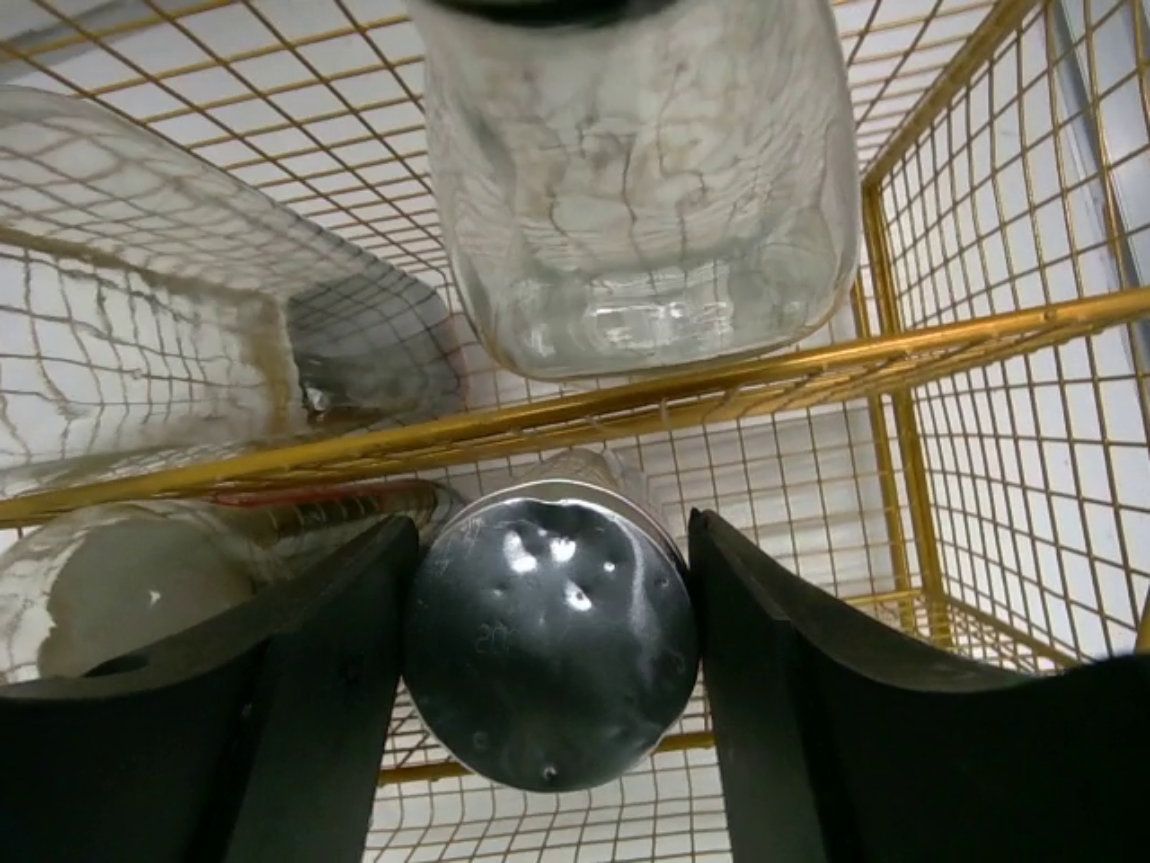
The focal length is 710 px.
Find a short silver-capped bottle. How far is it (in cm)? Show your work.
Pixel: (550, 644)
Endpoints: (550, 479), (550, 791)
Size in pixels = 791 - 479 = 312 px
Physical size ~ 5.9 cm
Depth = focal length * physical size / size in pixels = 710 * 5.9 / 312 = 13.4 cm
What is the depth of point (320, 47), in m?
0.333
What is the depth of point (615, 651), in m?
0.129
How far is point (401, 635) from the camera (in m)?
0.134
